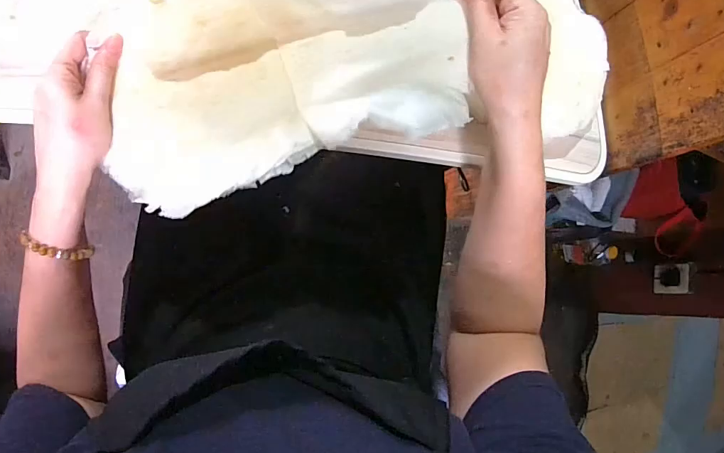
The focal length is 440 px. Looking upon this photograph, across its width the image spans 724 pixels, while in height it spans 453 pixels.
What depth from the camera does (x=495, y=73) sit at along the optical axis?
0.269 m

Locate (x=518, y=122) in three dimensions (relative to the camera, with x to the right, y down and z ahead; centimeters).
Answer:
(10.8, -6.8, 27.6)

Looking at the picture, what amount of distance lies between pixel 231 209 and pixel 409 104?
0.368 metres

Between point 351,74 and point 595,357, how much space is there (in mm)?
1369

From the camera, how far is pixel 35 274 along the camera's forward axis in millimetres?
246

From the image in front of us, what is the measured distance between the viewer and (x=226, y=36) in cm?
29.4

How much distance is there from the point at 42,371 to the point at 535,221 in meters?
0.407

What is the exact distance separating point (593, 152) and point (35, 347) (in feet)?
1.851

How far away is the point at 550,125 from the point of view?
376mm

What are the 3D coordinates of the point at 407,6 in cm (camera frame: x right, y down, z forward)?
(3.8, -16.2, 29.4)

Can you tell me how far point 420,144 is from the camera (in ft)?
1.214

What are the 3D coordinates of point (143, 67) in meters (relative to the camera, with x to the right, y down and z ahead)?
(-0.159, -0.117, 0.277)

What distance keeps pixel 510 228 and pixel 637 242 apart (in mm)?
921

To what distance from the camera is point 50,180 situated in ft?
0.768

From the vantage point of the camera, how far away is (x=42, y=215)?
0.238 metres

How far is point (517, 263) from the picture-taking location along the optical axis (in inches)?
13.18

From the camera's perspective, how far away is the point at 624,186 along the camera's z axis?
71.8 cm

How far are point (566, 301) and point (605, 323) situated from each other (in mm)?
170
